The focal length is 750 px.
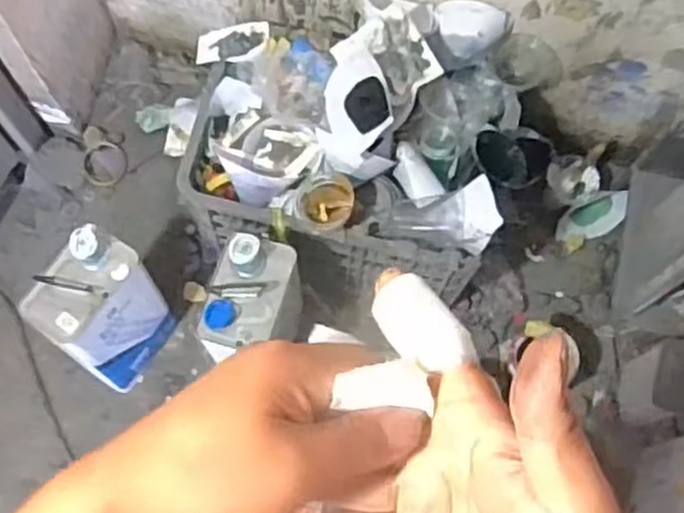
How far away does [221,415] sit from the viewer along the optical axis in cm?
26.6

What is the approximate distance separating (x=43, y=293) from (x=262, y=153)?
398 mm

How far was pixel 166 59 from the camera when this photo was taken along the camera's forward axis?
1.566 m

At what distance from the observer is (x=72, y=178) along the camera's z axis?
4.765ft

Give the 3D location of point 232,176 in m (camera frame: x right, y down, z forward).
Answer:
(-0.169, -0.119, 1.139)

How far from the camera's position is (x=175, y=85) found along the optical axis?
155.4 centimetres

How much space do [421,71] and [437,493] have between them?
2.876 ft

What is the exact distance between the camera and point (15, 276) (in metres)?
1.425

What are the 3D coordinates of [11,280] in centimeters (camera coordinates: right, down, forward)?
(-64.5, 4.8, 142.1)

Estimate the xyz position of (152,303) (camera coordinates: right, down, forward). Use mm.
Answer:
(-313, 79, 1210)

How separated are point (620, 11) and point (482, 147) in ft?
0.906

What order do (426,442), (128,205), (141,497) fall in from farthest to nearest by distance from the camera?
(128,205) > (426,442) > (141,497)

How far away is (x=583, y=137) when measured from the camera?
4.656 ft

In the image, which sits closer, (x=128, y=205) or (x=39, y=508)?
(x=39, y=508)

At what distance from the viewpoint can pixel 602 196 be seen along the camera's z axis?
1454 mm

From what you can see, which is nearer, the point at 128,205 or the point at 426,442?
the point at 426,442

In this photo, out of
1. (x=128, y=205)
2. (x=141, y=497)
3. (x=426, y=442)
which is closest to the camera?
(x=141, y=497)

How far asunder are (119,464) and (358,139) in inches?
34.36

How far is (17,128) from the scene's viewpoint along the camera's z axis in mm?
1376

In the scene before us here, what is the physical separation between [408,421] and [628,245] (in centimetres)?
117.8

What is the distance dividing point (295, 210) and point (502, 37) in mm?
438

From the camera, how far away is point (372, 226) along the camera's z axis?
116.2 centimetres
